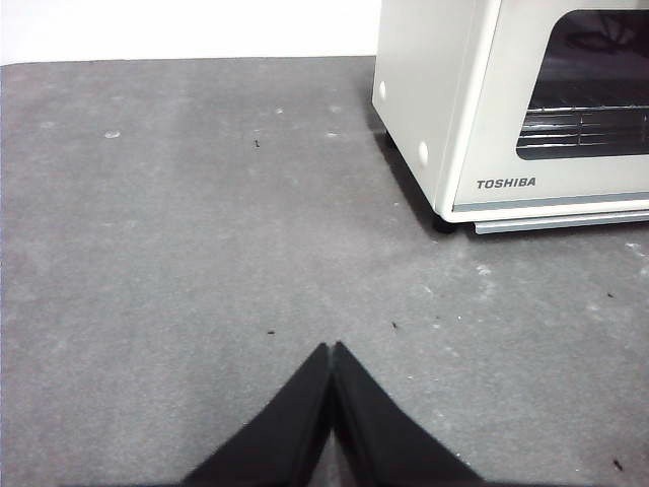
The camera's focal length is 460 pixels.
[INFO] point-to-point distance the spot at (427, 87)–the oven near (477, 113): 61 millimetres
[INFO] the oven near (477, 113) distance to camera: 269 millimetres
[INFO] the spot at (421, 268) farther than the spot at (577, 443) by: 98 millimetres
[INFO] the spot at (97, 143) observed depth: 450 millimetres
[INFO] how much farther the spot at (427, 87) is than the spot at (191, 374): 74 millimetres
